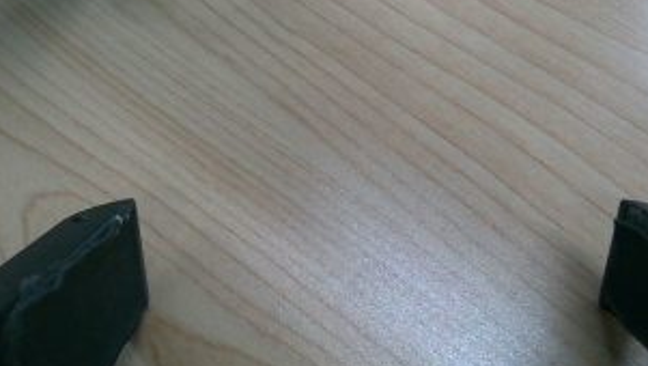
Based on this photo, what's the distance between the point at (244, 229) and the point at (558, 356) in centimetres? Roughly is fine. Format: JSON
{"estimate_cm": 7}

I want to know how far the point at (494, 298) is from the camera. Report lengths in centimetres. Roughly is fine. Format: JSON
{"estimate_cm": 10}

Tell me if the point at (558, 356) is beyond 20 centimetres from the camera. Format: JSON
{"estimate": false}

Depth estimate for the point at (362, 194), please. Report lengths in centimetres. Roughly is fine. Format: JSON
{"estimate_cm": 11}

